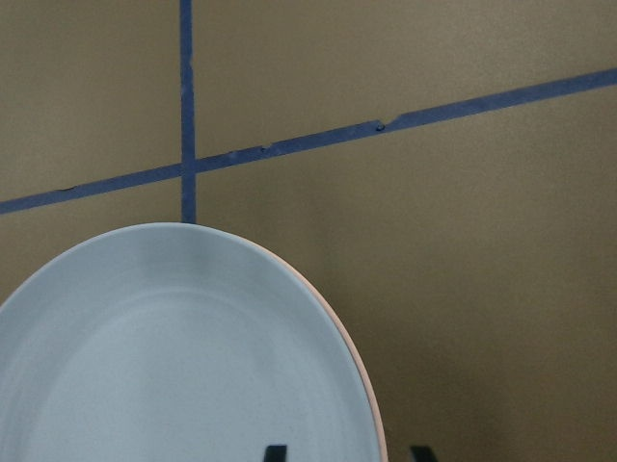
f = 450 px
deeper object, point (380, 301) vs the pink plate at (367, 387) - Point (380, 301)
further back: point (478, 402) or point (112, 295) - Point (112, 295)
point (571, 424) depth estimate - 7.8 inches
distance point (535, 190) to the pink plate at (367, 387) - 5.3 inches
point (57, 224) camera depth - 11.9 inches
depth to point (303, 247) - 10.0 inches
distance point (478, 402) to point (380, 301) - 2.6 inches
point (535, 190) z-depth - 9.1 inches
